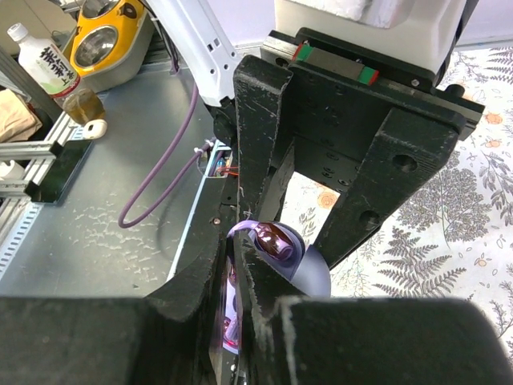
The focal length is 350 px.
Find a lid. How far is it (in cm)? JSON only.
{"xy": [18, 31], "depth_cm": 61.4}
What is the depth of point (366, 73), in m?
0.118
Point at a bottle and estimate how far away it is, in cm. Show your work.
Position in the image: (43, 62)
Endpoints: (41, 86), (68, 62)
Size in pixels = sqrt((68 - 41)**2 + (86 - 62)**2) = 36 px
True size ~ 7.1 cm
Depth = focal length * true size / size in pixels = 350 * 7.1 / 36 = 69.0 cm
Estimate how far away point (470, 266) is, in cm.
38.7
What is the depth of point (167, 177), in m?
0.614
